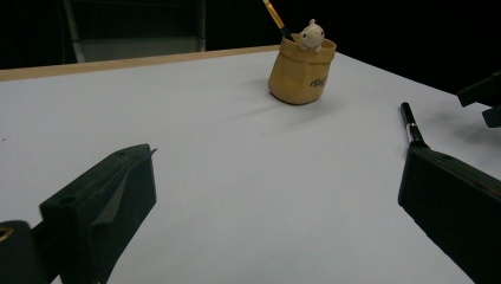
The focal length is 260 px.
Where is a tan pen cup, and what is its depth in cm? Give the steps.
Location: (299, 72)
Endpoints: (289, 103), (308, 48)
Apparent size = √((308 - 289)² + (103 - 48)²) = 58 px
Physical size ≈ 7.3 cm
Depth = focal length × physical size / apparent size = 260 × 7.3 / 58 = 32.7 cm
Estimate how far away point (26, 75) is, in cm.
36.7
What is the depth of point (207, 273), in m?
0.15
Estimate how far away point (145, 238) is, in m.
0.17
